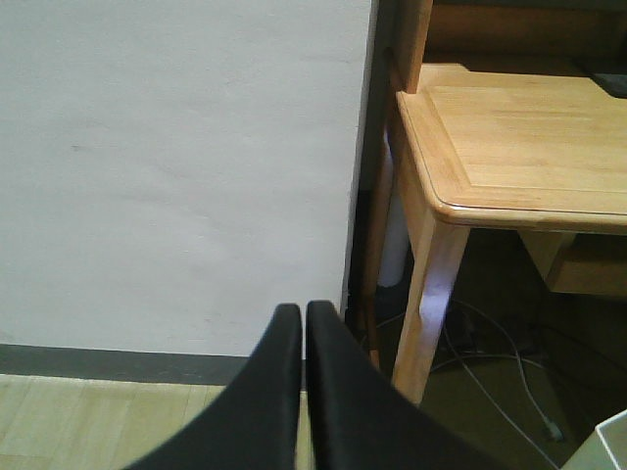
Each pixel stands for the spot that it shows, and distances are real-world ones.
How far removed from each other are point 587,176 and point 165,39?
0.566 m

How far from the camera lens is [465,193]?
0.503m

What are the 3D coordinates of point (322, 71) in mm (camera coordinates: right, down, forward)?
(29, -207, 706)

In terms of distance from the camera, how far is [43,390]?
111.4 centimetres

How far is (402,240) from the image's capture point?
3.976 feet

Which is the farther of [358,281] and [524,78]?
[358,281]

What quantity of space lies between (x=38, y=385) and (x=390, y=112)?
39.06 inches

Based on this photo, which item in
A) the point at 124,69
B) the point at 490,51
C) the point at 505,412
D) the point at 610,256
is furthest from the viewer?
the point at 505,412

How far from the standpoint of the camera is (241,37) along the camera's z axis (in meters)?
0.683

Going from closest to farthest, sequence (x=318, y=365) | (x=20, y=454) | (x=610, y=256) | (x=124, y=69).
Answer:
1. (x=318, y=365)
2. (x=610, y=256)
3. (x=124, y=69)
4. (x=20, y=454)

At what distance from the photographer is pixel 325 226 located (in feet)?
2.853

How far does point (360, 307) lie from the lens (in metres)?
1.273

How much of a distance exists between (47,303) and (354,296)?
716 mm

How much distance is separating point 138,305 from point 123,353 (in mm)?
161

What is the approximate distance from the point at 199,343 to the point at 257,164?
1.565 feet

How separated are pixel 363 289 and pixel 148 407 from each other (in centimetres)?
57.8

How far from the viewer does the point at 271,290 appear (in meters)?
0.968

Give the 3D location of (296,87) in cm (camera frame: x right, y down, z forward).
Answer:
(-1.0, -18.8, 72.2)

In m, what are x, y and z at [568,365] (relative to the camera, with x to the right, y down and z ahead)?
(0.678, 0.388, 1.252)

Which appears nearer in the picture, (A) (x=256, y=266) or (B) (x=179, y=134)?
(B) (x=179, y=134)

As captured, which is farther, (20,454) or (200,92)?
(20,454)

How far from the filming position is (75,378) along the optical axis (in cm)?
113.4

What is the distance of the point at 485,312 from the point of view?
1.393 m
